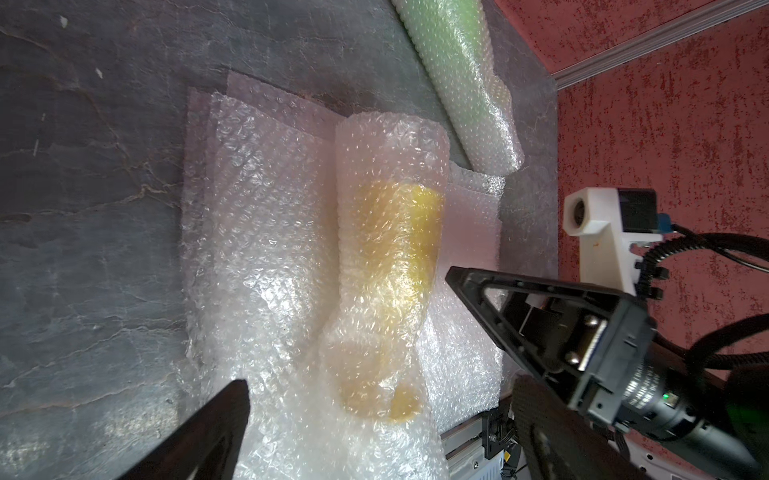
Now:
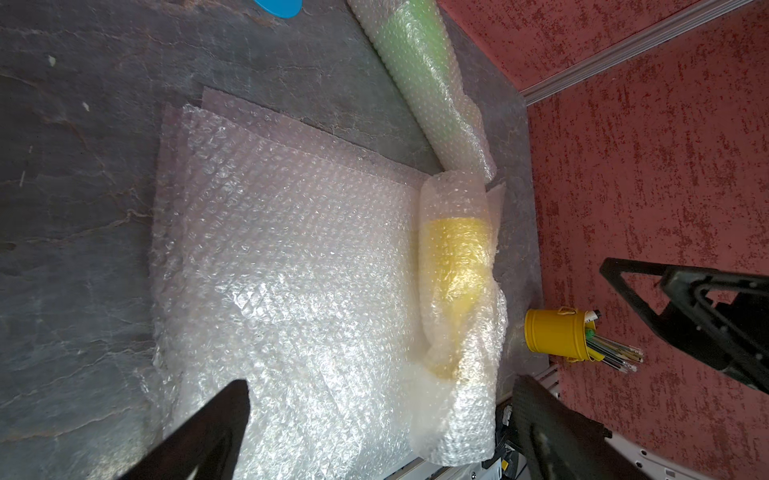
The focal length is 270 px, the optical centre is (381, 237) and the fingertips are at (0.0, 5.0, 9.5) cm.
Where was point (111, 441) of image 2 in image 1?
[126, 414]
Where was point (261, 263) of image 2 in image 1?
[288, 257]
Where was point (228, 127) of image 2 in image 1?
[257, 117]
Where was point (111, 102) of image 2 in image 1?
[125, 69]
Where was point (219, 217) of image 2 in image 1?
[247, 211]
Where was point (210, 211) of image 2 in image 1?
[238, 205]
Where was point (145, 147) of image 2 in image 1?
[160, 119]
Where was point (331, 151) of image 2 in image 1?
[356, 138]
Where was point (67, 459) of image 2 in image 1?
[85, 429]
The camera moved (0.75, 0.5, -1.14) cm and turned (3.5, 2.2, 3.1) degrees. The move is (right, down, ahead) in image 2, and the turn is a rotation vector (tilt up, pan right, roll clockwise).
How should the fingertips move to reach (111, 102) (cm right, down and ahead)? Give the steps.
Same point in image 1: (125, 69)
Lens distortion: small
Without the rotation = (125, 69) rotated by (-3.5, -2.2, -3.1) degrees = (105, 99)
Parallax in x = 105 - 111 = -6 px, too small to triangulate
Estimated depth: about 19.6 cm
Right of the camera: about -19.7 cm
Down from the camera: about -9.3 cm
Offset = (right, down, depth) - fingertips = (-19.7, -9.3, 19.6) - (0.0, 5.0, 9.5) = (-19.7, -14.3, 10.1) cm
If I closed now, would that point be between the fingertips? no
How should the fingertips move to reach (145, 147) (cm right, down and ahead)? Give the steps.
Same point in image 1: (160, 119)
Lens distortion: small
Without the rotation = (160, 119) rotated by (-3.5, -2.2, -3.1) degrees = (142, 147)
Parallax in x = 142 - 145 = -3 px, too small to triangulate
Estimated depth: about 20.5 cm
Right of the camera: about -18.0 cm
Down from the camera: about -6.5 cm
Offset = (right, down, depth) - fingertips = (-18.0, -6.5, 20.5) - (0.0, 5.0, 9.5) = (-18.0, -11.5, 11.0) cm
If I closed now, would that point be between the fingertips? no
